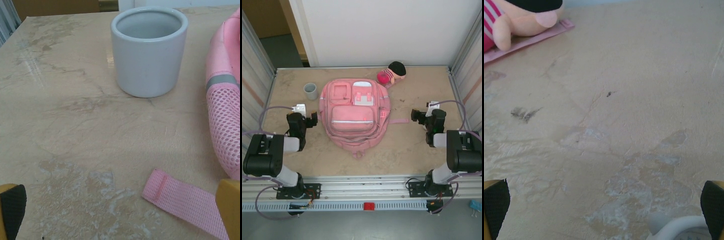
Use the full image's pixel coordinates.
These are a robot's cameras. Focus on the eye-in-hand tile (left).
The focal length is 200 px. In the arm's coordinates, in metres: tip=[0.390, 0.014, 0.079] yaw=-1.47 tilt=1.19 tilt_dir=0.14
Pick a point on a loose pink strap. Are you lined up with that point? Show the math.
Loose pink strap: at (182, 197)
Going straight down, the gripper lands at: (127, 228)
Offset right in the picture ≈ 0.043 m
Offset up in the picture ≈ 0.021 m
Picture right, in the arm's axes = (cos(yaw), sin(yaw)) = (cos(-1.47), sin(-1.47)) = (0.101, -0.995)
Picture up, in the arm's axes = (-sin(yaw), cos(yaw)) = (0.995, 0.101)
Move = offset right × picture right + offset up × picture up = 0.043 × (0.101, -0.995) + 0.021 × (0.995, 0.101) = (0.025, -0.041) m
Target = tip + move = (0.390, 0.014) + (0.025, -0.041) = (0.415, -0.027) m
Distance to move = √(0.025² + (-0.041)²) = 0.048 m
Lined up (within 0.02 m)? 0.048 ≥ 0.02, so no
